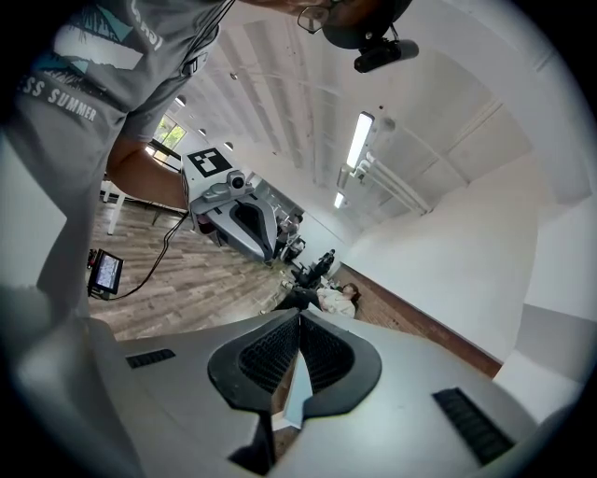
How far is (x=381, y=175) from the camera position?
190.2 cm

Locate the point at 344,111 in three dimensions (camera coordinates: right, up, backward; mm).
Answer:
(807, 2293, -1927)

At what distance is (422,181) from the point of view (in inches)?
71.85

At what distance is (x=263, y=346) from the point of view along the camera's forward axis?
69 mm

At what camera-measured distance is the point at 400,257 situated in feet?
5.91

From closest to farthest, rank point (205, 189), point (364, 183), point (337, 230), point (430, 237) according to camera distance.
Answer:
point (205, 189) < point (430, 237) < point (364, 183) < point (337, 230)

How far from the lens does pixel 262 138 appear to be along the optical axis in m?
4.50

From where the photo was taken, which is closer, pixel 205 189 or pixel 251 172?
pixel 205 189

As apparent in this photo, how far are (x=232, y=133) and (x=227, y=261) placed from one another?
6241 mm

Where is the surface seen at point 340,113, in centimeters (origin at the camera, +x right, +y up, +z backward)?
(75.5, 235.6, -203.8)

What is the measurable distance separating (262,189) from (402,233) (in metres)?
5.10

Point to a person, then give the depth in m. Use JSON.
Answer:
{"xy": [331, 298], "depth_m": 2.094}

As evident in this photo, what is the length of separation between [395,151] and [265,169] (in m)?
4.78

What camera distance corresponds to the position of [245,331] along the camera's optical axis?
0.231ft

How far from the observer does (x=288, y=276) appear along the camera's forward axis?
150.08 inches

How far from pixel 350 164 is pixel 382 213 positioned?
5.907 feet

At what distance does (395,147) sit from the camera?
175.0 centimetres

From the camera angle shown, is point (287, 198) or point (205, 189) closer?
point (205, 189)
